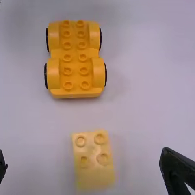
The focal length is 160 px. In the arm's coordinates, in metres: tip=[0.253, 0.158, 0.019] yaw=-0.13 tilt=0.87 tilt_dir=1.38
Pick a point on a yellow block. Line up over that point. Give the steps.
Yellow block: pixel (93, 163)
Spot straight below the gripper: (79, 160)
Offset right in the image ~ 0.012 m
Offset up in the image ~ -0.001 m
Image right, in the arm's axes = (cos(yaw), sin(yaw)) = (cos(-0.13), sin(-0.13)) = (0.992, -0.130)
Image up, in the arm's axes = (-sin(yaw), cos(yaw)) = (0.130, 0.992)
Move = offset right * image right + offset up * image up = 0.012 * (0.992, -0.130) + (-0.001) * (0.130, 0.992) = (0.012, -0.003) m
Goal = tip + move = (0.253, 0.158) + (0.012, -0.003) = (0.265, 0.155) m
Distance to move = sqrt(0.012**2 + (-0.003)**2) = 0.012 m
Lined up before the move (within 0.02 m)? 0.012 < 0.02, so yes
